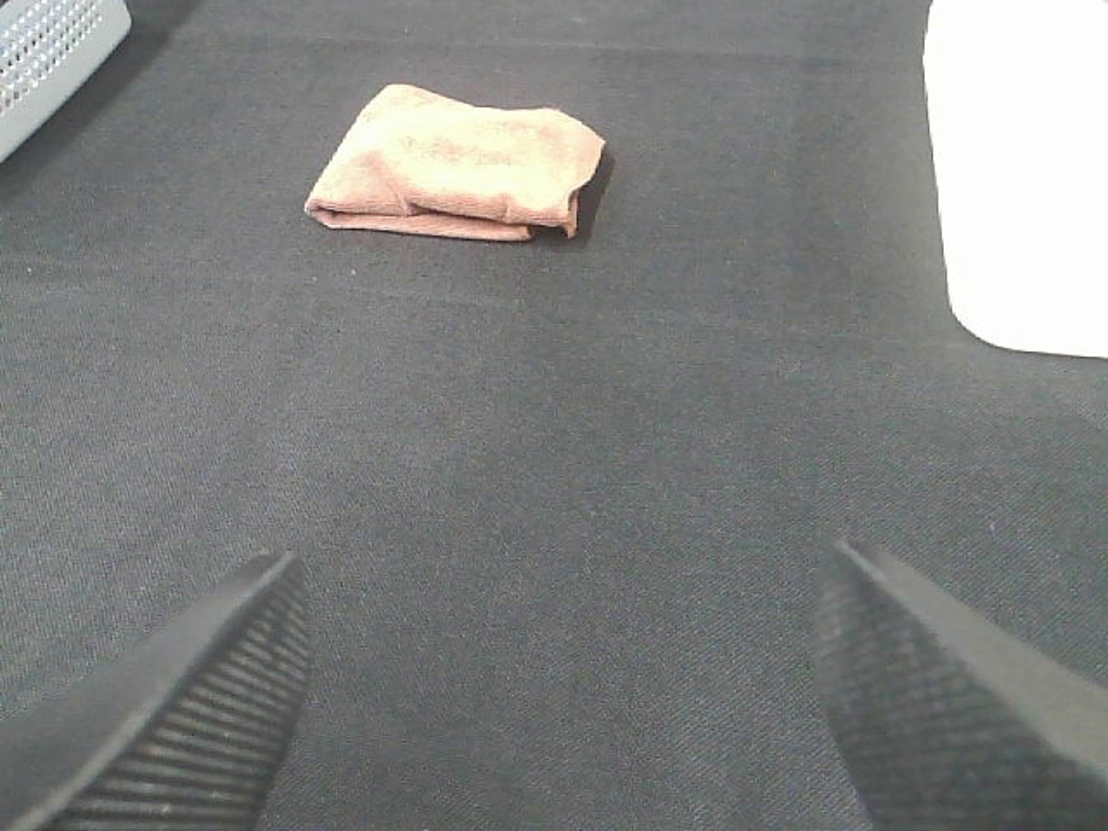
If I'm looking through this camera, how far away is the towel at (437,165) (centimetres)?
54.9
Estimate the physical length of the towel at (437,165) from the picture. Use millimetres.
169
